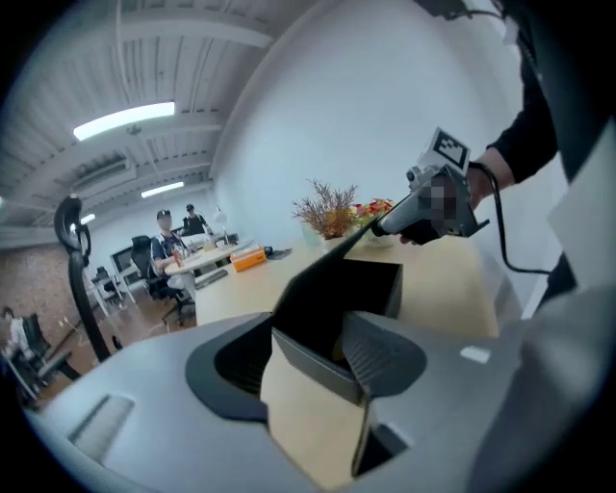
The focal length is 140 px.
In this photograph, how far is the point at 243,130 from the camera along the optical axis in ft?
5.852

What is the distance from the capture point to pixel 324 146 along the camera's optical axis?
1059 mm

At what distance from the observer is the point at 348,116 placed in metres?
0.808

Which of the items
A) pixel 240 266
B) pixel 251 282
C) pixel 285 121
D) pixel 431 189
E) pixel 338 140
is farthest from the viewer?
pixel 285 121

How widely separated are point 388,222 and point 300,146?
1392mm

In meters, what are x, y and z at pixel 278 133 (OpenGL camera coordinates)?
(-0.318, 1.213, -1.346)

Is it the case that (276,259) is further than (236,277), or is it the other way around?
(276,259)

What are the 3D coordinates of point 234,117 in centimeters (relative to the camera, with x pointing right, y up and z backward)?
(-121.1, 208.9, -179.2)

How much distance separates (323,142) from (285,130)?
0.544 m

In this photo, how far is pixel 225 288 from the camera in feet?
1.660

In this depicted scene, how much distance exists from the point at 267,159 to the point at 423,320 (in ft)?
6.624

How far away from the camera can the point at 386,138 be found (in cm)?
71.9

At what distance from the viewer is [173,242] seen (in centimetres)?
143.5

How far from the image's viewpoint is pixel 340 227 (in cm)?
50.1

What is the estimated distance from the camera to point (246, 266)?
2.158 feet

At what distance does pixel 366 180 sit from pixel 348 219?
0.624 metres

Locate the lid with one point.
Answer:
[318, 280]

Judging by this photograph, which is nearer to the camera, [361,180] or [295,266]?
[295,266]
